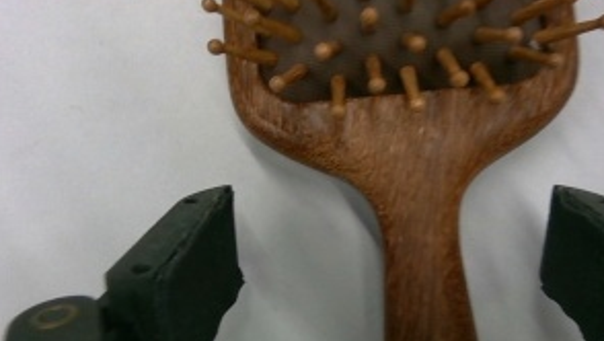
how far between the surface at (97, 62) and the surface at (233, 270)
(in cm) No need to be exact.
Around 8 centimeters.
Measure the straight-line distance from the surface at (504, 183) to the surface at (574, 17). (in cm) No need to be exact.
Around 4 centimeters.
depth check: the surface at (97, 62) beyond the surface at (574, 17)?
Yes.
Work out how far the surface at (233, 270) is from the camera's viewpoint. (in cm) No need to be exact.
Around 9 centimeters.
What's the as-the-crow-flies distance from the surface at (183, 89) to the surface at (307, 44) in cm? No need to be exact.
Around 4 centimeters.
